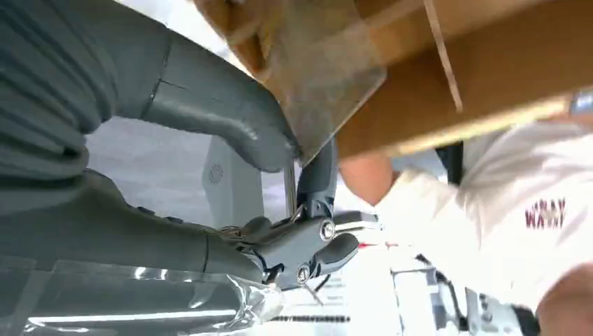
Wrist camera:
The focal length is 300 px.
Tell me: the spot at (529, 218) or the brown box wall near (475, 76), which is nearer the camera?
the brown box wall near (475, 76)

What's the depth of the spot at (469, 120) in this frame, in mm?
approximately 182 millimetres

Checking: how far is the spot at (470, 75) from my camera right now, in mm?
approximately 189 millimetres

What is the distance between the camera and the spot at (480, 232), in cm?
approximately 62.1 centimetres

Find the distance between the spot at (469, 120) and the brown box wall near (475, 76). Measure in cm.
approximately 2.9 centimetres

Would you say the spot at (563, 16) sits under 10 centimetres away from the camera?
no

